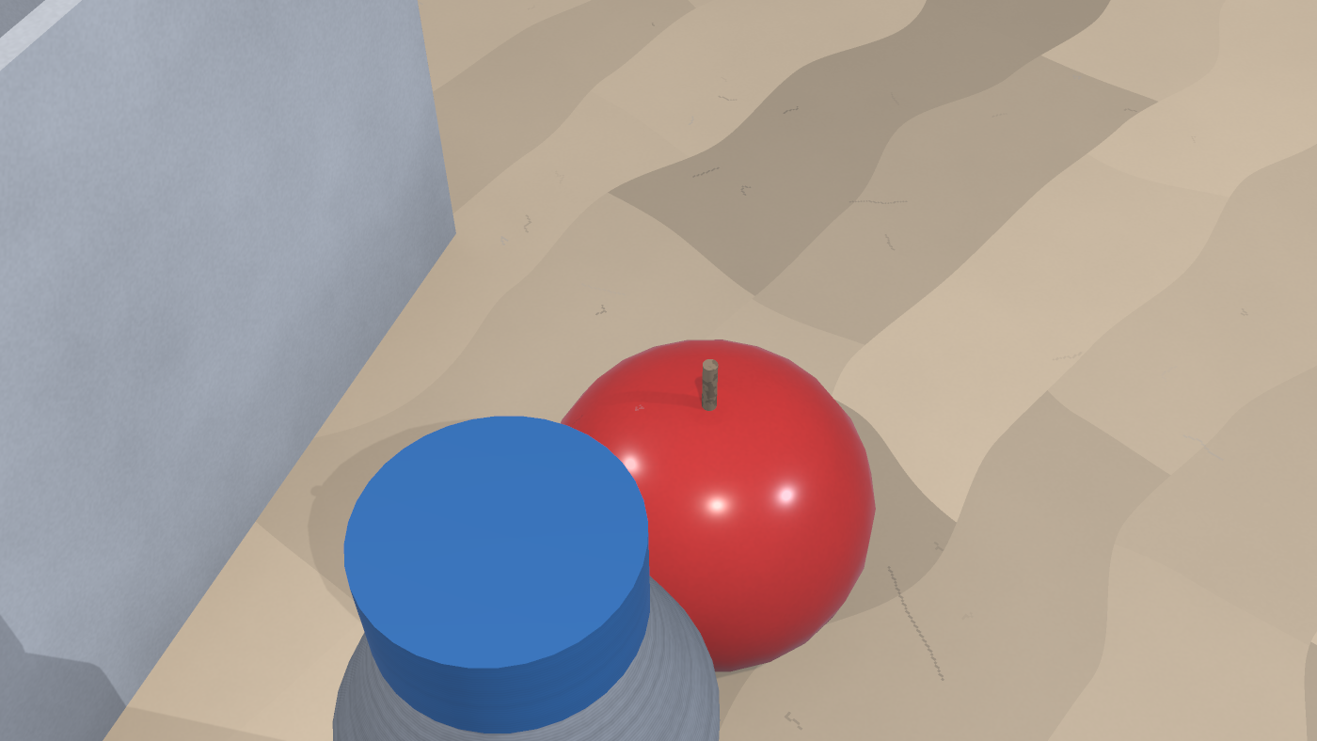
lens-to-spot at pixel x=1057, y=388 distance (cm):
29.9
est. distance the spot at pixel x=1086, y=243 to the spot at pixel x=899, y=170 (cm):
5.1
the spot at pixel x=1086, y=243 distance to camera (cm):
33.0
